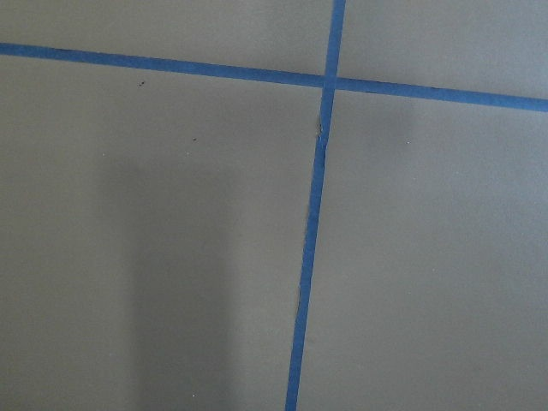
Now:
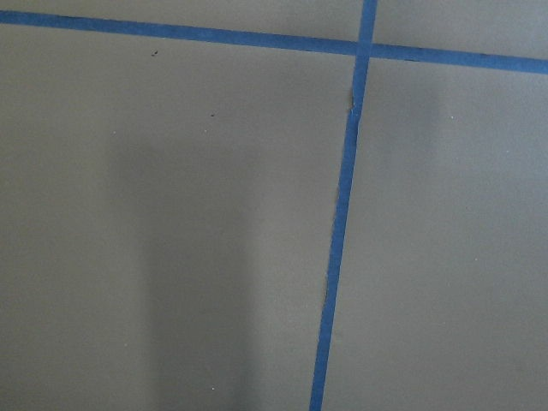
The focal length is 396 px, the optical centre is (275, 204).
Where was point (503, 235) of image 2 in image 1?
[456, 248]
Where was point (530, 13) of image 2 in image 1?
[473, 53]
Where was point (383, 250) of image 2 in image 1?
[350, 262]
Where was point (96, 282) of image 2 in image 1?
[82, 295]
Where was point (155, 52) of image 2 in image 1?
[142, 82]
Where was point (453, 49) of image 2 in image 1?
[407, 83]
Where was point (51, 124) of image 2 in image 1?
[43, 147]
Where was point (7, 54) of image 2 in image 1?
[3, 82]
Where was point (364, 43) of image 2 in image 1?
[330, 77]
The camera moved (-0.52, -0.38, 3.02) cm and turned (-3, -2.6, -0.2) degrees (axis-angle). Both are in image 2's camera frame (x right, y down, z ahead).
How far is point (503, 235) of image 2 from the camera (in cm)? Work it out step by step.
Same point in image 1: (456, 248)
Lens distortion: small
Without the rotation = (456, 248) rotated by (3, 2.6, 0.2) degrees = (477, 229)
Shift in x = 477 − 503 = -26 px
Pixels from centre = 477 − 275 = 202 px
Depth = (focal length × move right − pixels from centre × move ahead) / shift = (396 × (-0.52) − 202 × 3.02) / (-26) = (-205.92 − 610.04) / (-26) = -815.96 / (-26) = 31.4 cm
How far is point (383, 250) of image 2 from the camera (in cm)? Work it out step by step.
Same point in image 1: (350, 262)
Lens distortion: small
Without the rotation = (350, 262) rotated by (3, 2.6, 0.2) degrees = (368, 242)
Shift in x = 368 − 383 = -15 px
Pixels from centre = 368 − 275 = 93 px
Depth = (focal length × move right − pixels from centre × move ahead) / shift = (396 × (-0.52) − 93 × 3.02) / (-15) = (-205.92 − 280.86) / (-15) = -486.78 / (-15) = 32.5 cm
